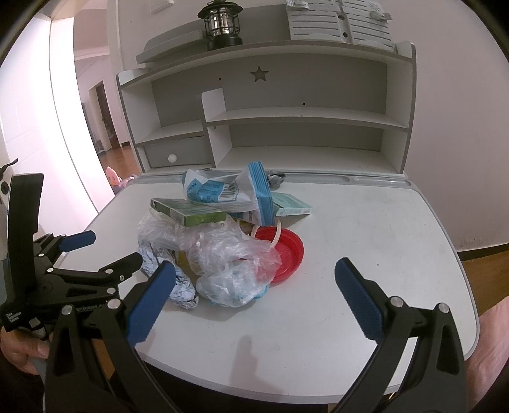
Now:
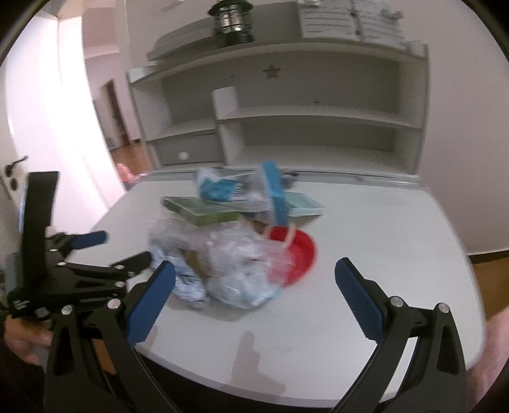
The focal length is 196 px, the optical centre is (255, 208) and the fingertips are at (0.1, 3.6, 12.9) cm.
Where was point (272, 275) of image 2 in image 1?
[260, 274]
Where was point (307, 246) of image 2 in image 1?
[294, 245]
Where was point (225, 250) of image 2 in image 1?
[213, 250]
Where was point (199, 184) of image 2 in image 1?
[187, 185]
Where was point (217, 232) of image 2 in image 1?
[205, 232]
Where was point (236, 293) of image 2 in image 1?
[225, 292]
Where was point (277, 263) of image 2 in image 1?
[265, 262]
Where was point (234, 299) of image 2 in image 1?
[224, 298]
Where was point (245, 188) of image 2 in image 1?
[232, 189]
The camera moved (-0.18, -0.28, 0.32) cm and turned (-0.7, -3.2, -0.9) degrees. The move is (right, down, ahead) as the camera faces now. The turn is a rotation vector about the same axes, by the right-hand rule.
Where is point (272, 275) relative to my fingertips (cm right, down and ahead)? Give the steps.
Same point in image 1: (260, 274)
Lens distortion: small
Without the rotation = (260, 274) rotated by (0.7, 3.2, 0.9) degrees = (270, 272)
Disparity in y = 272 - 275 = -3 px, too small to triangulate
Depth ~ 19.3 cm
Right of the camera ~ 1.7 cm
Down from the camera ~ 7.0 cm
From the fingertips = (right, down, depth) - fingertips = (1.7, 7.0, 19.3) - (0.1, 3.6, 12.9) = (1.6, 3.4, 6.4) cm
Between the fingers? no
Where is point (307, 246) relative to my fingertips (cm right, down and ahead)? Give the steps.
Same point in image 1: (294, 245)
Lens distortion: small
Without the rotation = (294, 245) rotated by (0.7, 3.2, 0.9) degrees = (305, 244)
Disparity in x = 305 - 307 = -2 px, too small to triangulate
Depth ~ 24.1 cm
Right of the camera ~ 6.6 cm
Down from the camera ~ 4.9 cm
From the fingertips = (right, down, depth) - fingertips = (6.6, 4.9, 24.1) - (0.1, 3.6, 12.9) = (6.5, 1.3, 11.2) cm
Between the fingers? no
